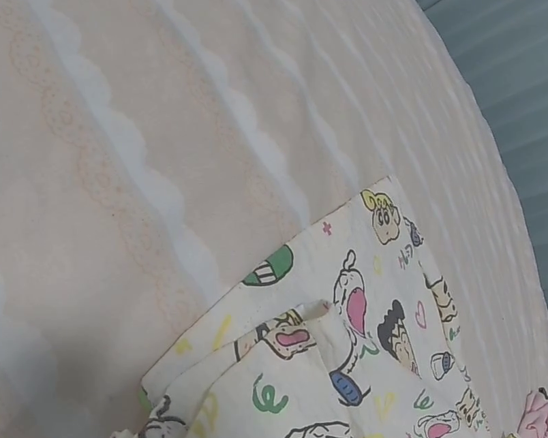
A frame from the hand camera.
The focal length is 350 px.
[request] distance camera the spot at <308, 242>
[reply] 193 mm
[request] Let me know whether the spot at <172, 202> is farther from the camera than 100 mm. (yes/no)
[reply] Yes
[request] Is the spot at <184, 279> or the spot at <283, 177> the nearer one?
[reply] The spot at <184, 279>
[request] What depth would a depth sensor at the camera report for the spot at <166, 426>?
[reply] 85 mm
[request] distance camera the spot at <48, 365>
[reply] 84 mm
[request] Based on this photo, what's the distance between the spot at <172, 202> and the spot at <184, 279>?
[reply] 32 mm
